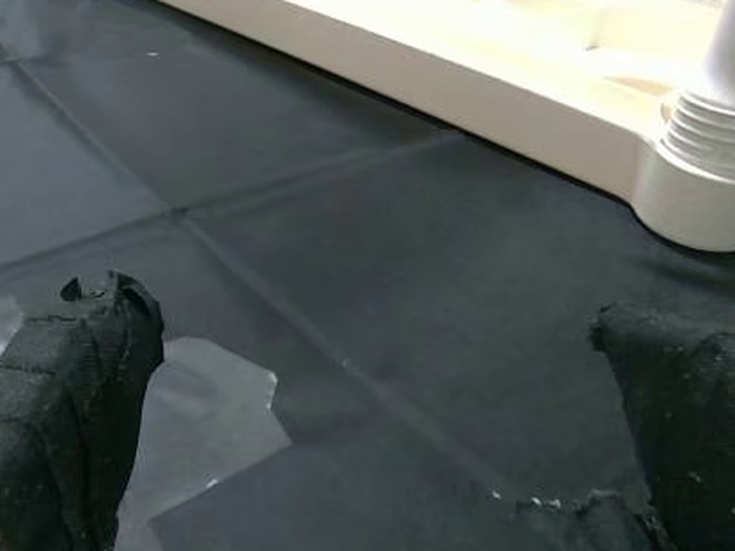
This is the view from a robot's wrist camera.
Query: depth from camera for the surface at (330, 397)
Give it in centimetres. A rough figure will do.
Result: 19cm.
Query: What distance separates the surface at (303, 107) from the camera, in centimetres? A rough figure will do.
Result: 34cm.
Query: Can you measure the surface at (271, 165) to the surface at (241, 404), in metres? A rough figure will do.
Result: 0.13m.
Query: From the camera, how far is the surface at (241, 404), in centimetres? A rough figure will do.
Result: 18cm.
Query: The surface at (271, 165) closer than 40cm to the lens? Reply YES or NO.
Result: YES.
